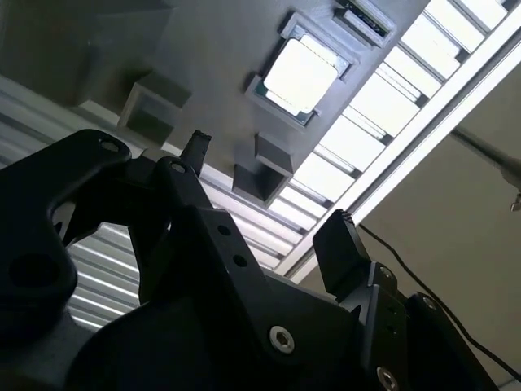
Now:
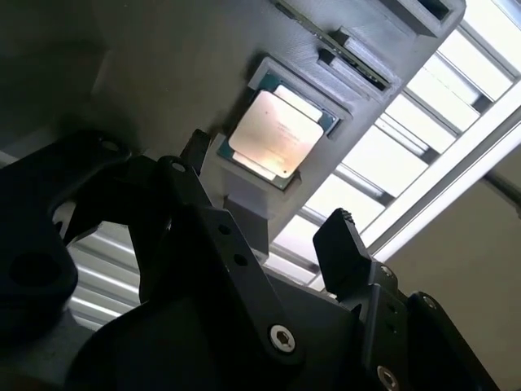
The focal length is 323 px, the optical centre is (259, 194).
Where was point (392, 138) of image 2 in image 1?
[391, 85]
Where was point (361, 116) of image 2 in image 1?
[366, 64]
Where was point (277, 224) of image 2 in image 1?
[297, 159]
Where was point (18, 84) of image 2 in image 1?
[100, 36]
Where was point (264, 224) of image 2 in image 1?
[288, 159]
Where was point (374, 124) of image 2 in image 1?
[375, 72]
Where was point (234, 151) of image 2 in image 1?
[267, 89]
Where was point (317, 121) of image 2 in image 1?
[332, 65]
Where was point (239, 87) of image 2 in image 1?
[273, 38]
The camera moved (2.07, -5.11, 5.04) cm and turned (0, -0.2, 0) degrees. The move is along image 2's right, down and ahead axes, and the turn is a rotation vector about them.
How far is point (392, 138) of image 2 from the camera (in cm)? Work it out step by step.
Match in image 1: (391, 85)
Lens distortion: small
With the camera's turn undone = (391, 85) rotated by (0, 0.2, 0) degrees = (392, 85)
Disparity in y = 85 − 138 = -53 px
Pixels from centre = 85 − 194 = -109 px
Depth = (focal length × move down − pixels from centre × move ahead) / disparity = (323 × (-5.11) − (-109) × 5.04) / (-53) = (-1650.53 − (-549.36)) / (-53) = -1101.17 / (-53) = 20.8 cm
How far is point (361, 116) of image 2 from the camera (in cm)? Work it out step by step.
Match in image 1: (366, 64)
Lens distortion: small
With the camera's turn undone = (366, 64) rotated by (0, 0.2, 0) degrees = (367, 64)
Disparity in y = 64 − 116 = -52 px
Pixels from centre = 64 − 194 = -130 px
Depth = (focal length × move down − pixels from centre × move ahead) / disparity = (323 × (-5.11) − (-130) × 5.04) / (-52) = (-1650.53 − (-655.2)) / (-52) = -995.33 / (-52) = 19.1 cm
